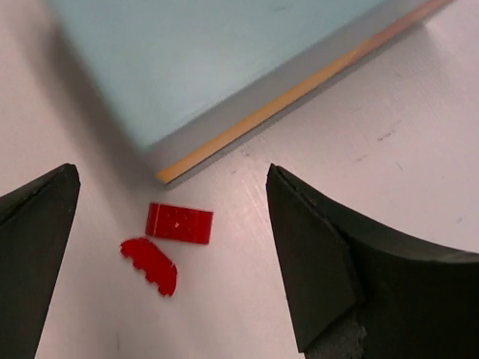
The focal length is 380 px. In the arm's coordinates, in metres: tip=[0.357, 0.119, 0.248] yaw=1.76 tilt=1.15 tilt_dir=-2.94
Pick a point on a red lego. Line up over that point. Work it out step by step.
Red lego: at (182, 224)
Where the gripper would land: (186, 209)
Error right in the image ≈ -0.004 m
Error up in the image ≈ -0.014 m
Image right, in the arm's axes = (cos(yaw), sin(yaw)) = (cos(1.76), sin(1.76)) = (-0.188, 0.982)
Image up, in the arm's axes = (-sin(yaw), cos(yaw)) = (-0.982, -0.188)
Move = error right × image right + error up × image up = -0.004 × (-0.188, 0.982) + (-0.014) × (-0.982, -0.188) = (0.014, -0.001) m
Goal = tip + move = (0.357, 0.119) + (0.014, -0.001) = (0.371, 0.118) m
Distance to move = √(0.014² + (-0.001)²) = 0.014 m
Already lined up (within 0.02 m)? 0.014 < 0.02, so yes
